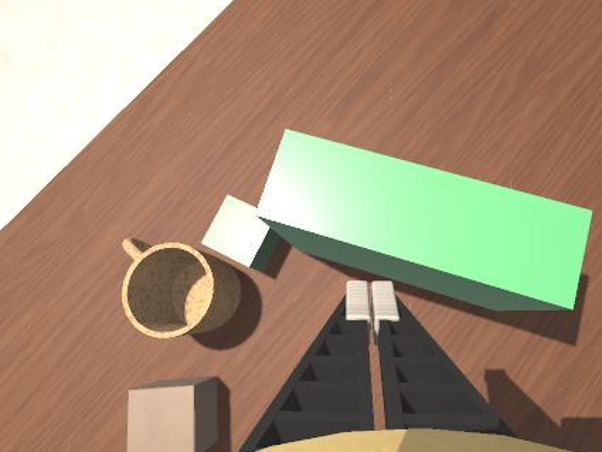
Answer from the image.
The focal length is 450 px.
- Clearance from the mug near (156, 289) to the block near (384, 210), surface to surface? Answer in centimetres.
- 6.7 centimeters
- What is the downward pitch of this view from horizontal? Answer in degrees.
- 76 degrees
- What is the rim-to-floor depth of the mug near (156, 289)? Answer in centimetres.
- 8.3 centimeters
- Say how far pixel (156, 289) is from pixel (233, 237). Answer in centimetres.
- 9.4 centimeters
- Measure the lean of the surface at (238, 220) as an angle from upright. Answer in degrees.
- 90 degrees
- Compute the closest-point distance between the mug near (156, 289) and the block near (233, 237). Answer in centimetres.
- 0.6 centimeters
